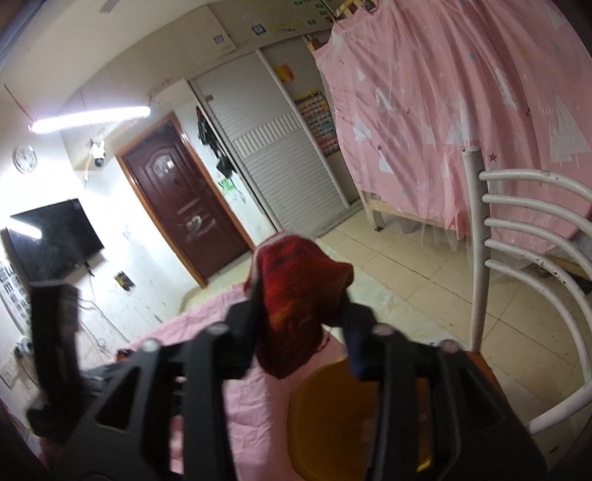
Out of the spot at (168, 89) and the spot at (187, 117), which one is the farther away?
The spot at (187, 117).
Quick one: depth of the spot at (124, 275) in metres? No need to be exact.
1.7 metres.
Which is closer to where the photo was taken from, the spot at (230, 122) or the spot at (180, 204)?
The spot at (230, 122).
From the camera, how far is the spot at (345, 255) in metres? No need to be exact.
1.8 metres.
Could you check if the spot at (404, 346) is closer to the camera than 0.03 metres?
No.
